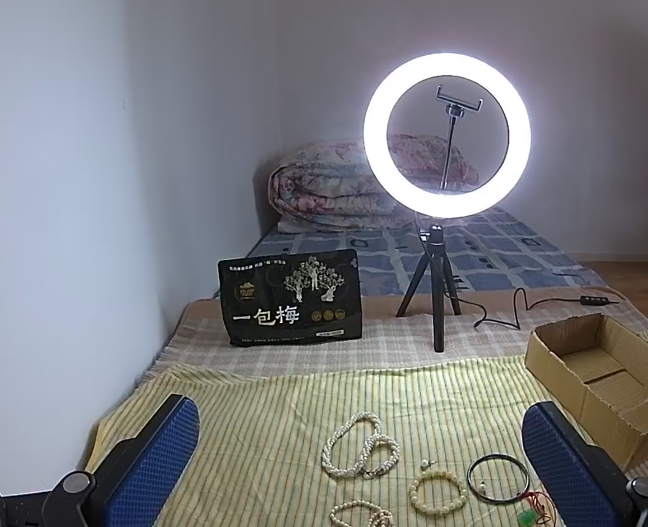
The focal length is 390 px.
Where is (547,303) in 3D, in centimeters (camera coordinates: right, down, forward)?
(46.5, 7.8, 72.1)

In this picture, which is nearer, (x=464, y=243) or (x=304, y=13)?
(x=464, y=243)

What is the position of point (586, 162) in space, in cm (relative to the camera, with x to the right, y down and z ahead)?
(131.7, -54.0, 162.9)

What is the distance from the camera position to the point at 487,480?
344 millimetres

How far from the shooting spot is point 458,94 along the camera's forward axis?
531mm

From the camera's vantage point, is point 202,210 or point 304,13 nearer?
point 202,210

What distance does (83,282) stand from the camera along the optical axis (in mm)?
458

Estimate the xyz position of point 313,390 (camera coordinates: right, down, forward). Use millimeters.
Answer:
(-16, 176, 529)

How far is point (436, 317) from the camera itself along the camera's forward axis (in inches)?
24.64

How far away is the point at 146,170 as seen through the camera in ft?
2.057

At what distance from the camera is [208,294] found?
0.906 m

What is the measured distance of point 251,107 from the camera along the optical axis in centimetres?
127.2

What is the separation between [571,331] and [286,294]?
471mm

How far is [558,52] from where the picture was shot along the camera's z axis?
1447mm

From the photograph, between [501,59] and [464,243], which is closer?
[464,243]

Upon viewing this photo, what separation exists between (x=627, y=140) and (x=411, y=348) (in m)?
1.897

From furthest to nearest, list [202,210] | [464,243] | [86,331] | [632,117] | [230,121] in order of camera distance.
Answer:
[632,117] > [464,243] > [230,121] > [202,210] > [86,331]

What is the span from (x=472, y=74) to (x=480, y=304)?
0.444 metres

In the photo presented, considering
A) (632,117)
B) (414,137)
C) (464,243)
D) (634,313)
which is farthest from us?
(632,117)

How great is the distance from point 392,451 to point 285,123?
1565 millimetres

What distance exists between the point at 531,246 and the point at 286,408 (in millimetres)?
1019

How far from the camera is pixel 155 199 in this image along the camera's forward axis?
2.179ft

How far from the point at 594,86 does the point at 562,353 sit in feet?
5.591
